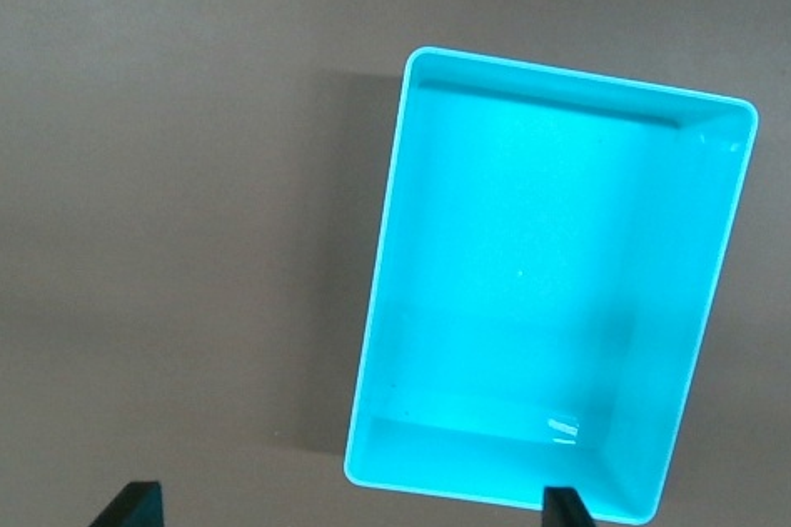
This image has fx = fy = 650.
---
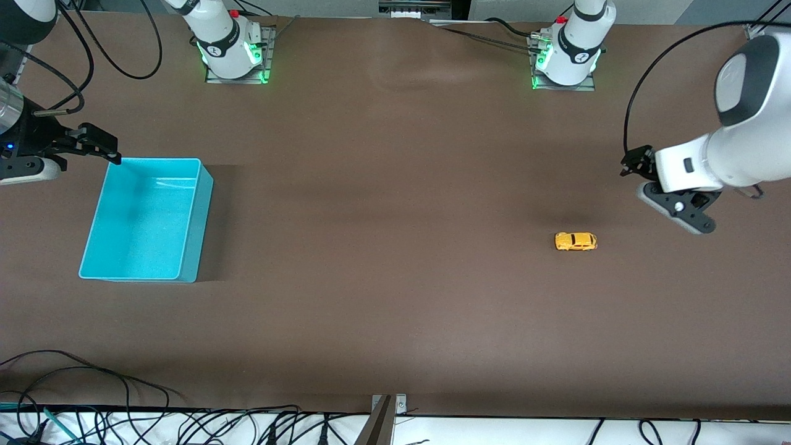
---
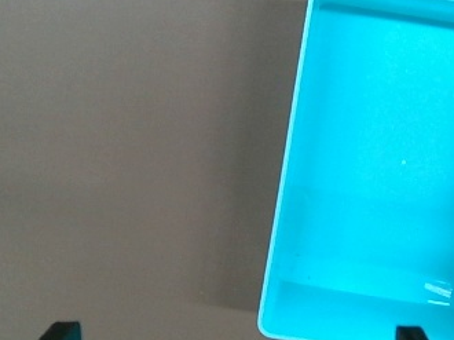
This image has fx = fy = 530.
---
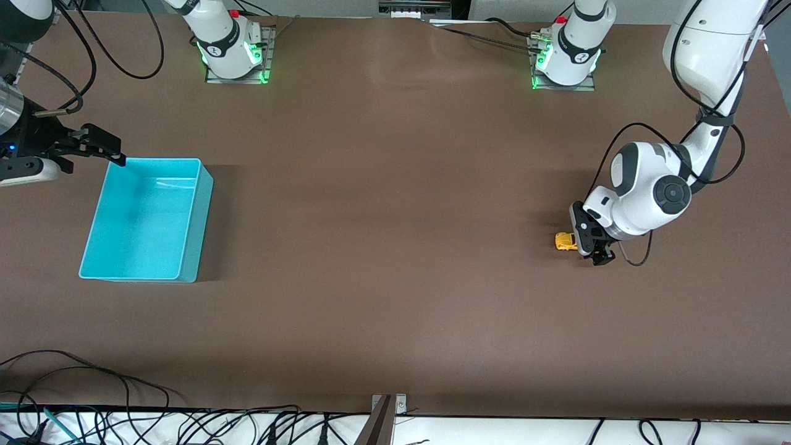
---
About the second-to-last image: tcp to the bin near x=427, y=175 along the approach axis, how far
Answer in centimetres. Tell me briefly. 39 centimetres from the fingertips.
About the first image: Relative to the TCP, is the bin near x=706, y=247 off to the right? Yes.
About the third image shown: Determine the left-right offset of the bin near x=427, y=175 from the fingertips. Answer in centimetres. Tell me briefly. Roughly 17 centimetres right for the bin near x=427, y=175.
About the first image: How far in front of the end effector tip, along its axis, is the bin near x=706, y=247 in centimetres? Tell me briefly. The bin near x=706, y=247: 30 centimetres.
